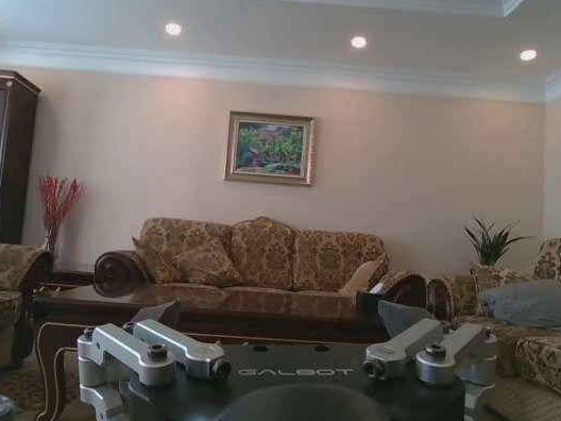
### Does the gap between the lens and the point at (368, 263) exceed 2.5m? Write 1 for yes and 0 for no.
1

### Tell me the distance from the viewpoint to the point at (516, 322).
2.11m

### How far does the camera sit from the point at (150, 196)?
3.75m

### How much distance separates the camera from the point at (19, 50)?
3.79m

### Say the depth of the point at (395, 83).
3.99m

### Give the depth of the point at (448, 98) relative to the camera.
4.02m

